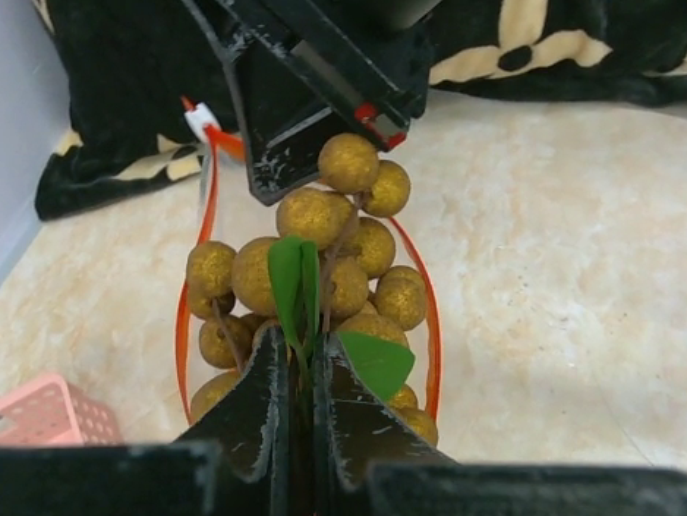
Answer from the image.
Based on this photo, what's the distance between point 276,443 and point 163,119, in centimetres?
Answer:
51.4
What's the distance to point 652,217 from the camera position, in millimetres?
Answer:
485
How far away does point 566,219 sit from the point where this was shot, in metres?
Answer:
0.498
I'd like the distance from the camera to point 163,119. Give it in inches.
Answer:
21.3
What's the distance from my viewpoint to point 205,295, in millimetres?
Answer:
193
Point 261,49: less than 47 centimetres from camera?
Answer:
Yes
